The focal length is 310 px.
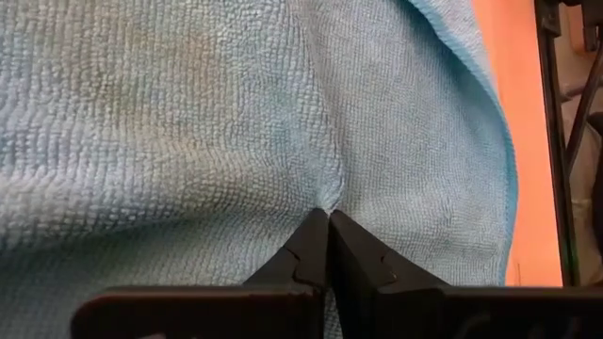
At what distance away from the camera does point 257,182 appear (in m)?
0.098

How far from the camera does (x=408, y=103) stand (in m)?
0.137

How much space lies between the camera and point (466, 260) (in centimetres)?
14.0

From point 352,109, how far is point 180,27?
2.66 inches

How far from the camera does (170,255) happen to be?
0.288 ft

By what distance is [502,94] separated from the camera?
176 mm

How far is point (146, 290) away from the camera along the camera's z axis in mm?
34

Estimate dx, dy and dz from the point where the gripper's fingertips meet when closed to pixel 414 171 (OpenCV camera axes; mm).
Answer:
(39, -19, 25)

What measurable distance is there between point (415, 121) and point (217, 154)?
0.091m

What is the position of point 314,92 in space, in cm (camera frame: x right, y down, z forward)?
(0.4, -2.8, 10.7)

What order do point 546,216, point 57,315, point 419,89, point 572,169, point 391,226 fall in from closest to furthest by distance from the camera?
point 57,315 → point 391,226 → point 419,89 → point 546,216 → point 572,169

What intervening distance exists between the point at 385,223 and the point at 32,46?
0.121m

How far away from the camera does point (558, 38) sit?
21.2cm

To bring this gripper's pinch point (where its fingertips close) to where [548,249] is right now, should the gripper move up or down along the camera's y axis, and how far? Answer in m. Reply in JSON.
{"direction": "down", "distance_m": 0.027}

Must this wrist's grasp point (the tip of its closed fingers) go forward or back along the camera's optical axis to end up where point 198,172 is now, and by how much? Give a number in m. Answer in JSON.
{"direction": "back", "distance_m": 0.021}

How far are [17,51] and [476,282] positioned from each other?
0.185 m

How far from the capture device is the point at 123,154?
8.2 cm

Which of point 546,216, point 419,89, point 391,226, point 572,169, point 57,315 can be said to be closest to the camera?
point 57,315

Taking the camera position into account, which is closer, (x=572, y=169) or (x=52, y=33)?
(x=52, y=33)

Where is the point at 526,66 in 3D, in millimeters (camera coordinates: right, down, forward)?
(141, -67, 191)

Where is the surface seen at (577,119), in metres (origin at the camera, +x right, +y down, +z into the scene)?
(0.193, -0.038, 0.213)

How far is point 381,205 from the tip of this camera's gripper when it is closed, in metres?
0.025

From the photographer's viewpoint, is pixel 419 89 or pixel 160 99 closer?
pixel 160 99

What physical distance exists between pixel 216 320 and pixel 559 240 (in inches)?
9.02

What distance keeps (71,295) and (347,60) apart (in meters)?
0.119

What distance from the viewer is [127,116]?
0.086 meters
